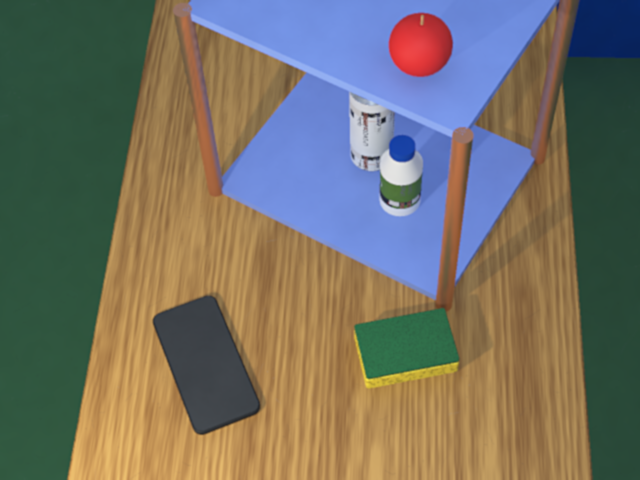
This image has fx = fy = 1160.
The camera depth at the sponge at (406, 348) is 1.26m.
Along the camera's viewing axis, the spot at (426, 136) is 1.45m out.
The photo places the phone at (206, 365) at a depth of 1.29m.
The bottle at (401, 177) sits 1.32m from the camera.
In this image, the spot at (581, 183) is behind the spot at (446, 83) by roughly 1.44m.
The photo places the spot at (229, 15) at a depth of 1.16m.
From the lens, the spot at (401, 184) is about 1.33m away.
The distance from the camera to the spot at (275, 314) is 1.33m.
